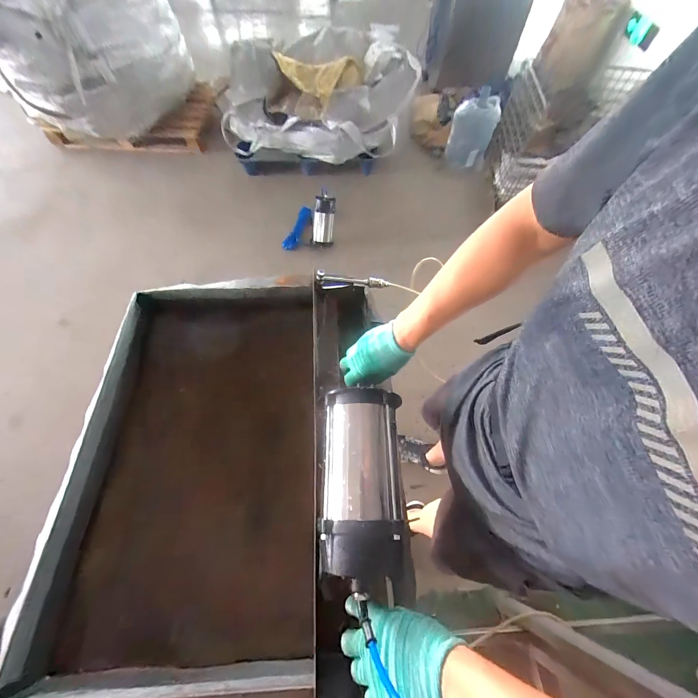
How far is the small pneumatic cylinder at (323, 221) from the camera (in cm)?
182.4
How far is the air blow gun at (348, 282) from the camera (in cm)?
73.9
